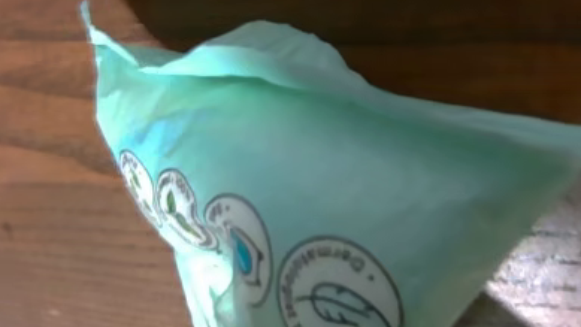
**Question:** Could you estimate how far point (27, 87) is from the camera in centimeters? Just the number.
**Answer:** 12.1

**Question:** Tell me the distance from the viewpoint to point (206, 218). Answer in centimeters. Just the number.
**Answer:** 7.4

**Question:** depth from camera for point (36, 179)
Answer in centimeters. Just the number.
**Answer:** 13.7

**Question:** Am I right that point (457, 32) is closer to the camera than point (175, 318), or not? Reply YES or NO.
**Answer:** YES

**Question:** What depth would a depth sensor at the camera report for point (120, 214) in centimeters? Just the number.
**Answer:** 12.9

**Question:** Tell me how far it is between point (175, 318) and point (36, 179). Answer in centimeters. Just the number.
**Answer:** 5.6

